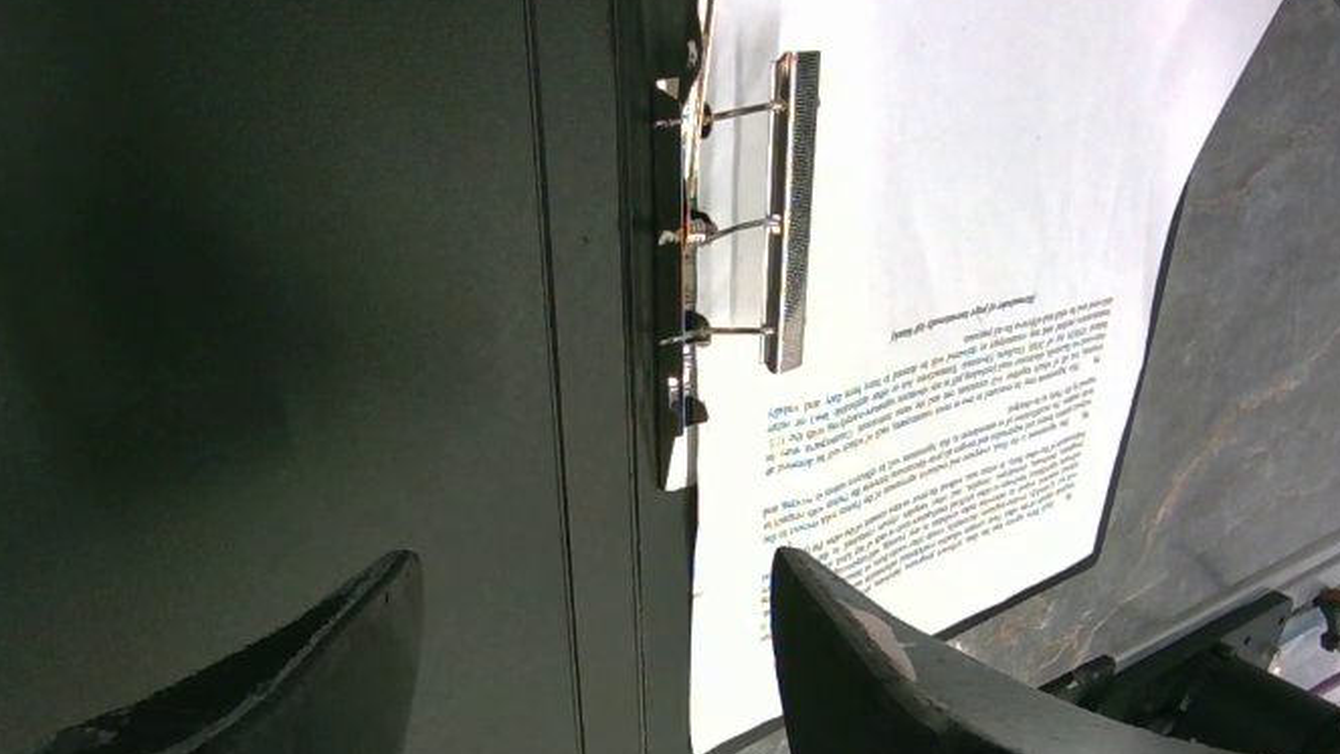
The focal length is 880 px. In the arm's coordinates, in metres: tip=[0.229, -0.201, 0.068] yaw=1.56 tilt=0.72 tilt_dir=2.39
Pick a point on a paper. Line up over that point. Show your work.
Paper: at (1027, 91)
Going straight down, the gripper lands at: (463, 464)
Offset right in the picture: about 0.177 m
Offset up in the picture: about 0.079 m
Picture right, in the arm's axes = (cos(yaw), sin(yaw)) = (cos(1.56), sin(1.56)) = (0.011, 1.000)
Picture up, in the arm's axes = (-sin(yaw), cos(yaw)) = (-1.000, 0.011)
Move = offset right * picture right + offset up * picture up = 0.177 * (0.011, 1.000) + 0.079 * (-1.000, 0.011) = (-0.077, 0.178) m
Goal = tip + move = (0.229, -0.201) + (-0.077, 0.178) = (0.152, -0.023) m
Length of the move = sqrt((-0.077)^2 + 0.178^2) = 0.194 m
Lined up to begin with (within 0.02 m)? 0.194 >= 0.02, so no
